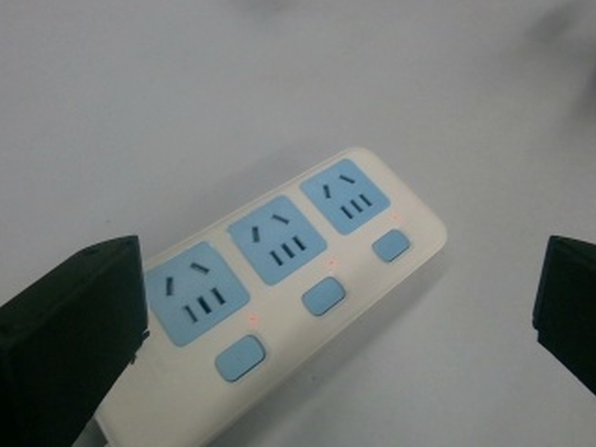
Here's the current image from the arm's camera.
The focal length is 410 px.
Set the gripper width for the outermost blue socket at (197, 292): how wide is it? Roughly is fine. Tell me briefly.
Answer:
About 3 centimetres.
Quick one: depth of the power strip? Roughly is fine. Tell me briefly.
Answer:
Approximately 17 centimetres.
